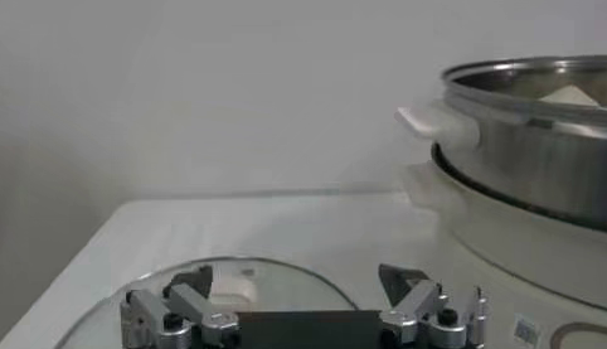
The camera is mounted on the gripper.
Measured from the camera, is the spot at (530, 243) farther than the spot at (6, 209)?
no

Measured from the camera, is the spot at (561, 306) farther than the spot at (343, 40)?
no

distance camera the spot at (345, 32)
A rough figure will do.
23in

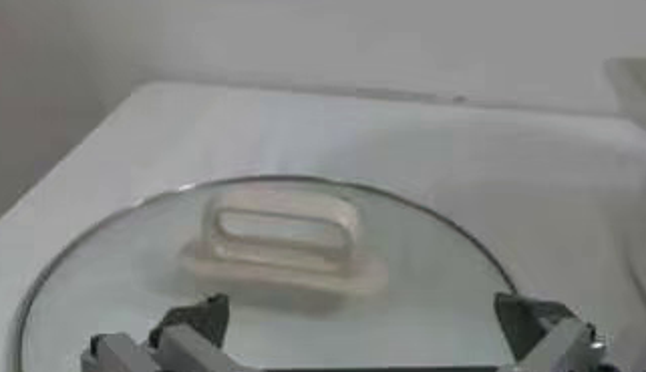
Measured from the camera, is the spot at (337, 298) farther than the spot at (449, 97)?
no

Measured from the camera, is the spot at (1, 234) farther than the spot at (347, 282)?
yes

distance camera the spot at (166, 216)
A rough figure will do.
18in

